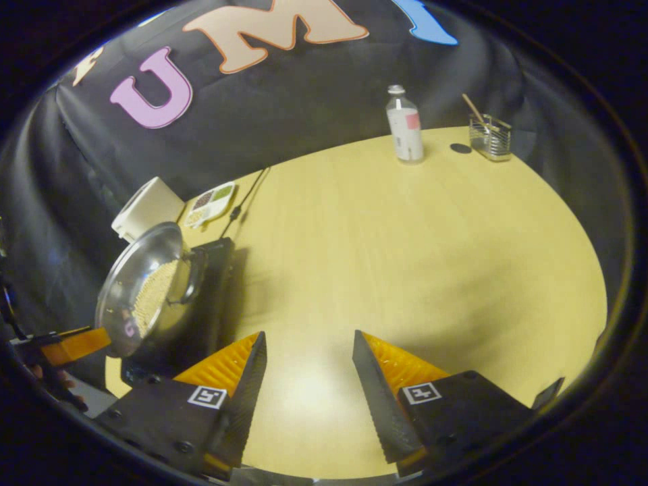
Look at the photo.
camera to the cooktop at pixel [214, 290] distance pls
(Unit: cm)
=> 26.4 cm.
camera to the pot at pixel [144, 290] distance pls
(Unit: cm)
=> 29.3 cm.
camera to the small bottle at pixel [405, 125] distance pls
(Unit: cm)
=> 32.9 cm.
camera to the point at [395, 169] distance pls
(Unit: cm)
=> 41.4 cm.
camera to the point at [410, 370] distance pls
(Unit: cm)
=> 9.0 cm.
